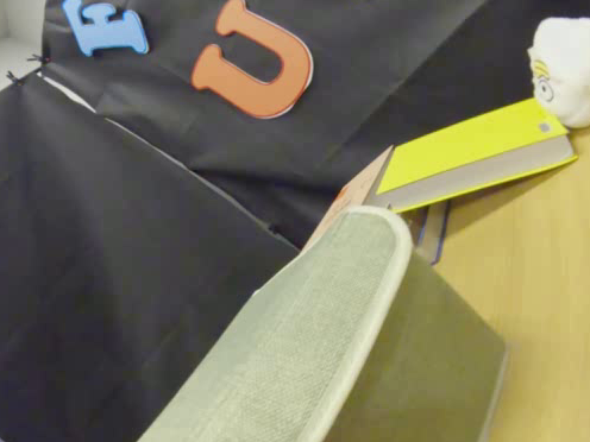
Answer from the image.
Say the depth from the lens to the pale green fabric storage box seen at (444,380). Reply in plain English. I'd say 19.7 cm.
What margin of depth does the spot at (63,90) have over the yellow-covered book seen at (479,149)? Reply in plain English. The spot at (63,90) sits 75.2 cm further back.
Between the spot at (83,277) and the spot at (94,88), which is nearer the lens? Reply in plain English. The nearer one is the spot at (83,277).
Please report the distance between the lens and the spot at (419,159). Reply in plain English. I'd say 53.5 cm.
